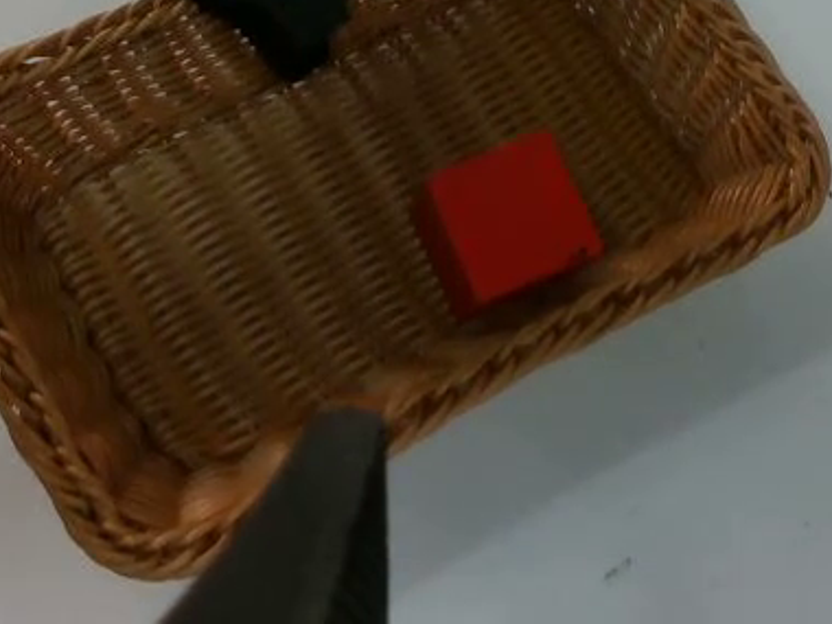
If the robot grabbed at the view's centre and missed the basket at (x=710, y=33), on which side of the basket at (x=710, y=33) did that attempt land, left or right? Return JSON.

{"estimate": "left"}

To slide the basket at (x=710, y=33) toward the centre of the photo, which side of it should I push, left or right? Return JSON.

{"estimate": "right"}

